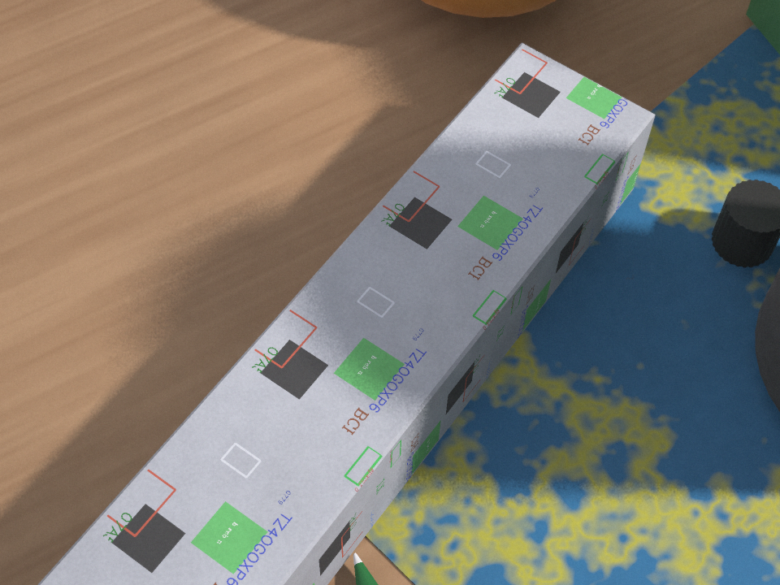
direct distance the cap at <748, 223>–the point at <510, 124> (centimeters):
7.0
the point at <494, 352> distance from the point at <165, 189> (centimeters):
11.1
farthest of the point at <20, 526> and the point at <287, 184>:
point at <287, 184>
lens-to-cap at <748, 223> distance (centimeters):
35.3
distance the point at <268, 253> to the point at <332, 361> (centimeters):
6.8
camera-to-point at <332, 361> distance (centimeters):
30.9
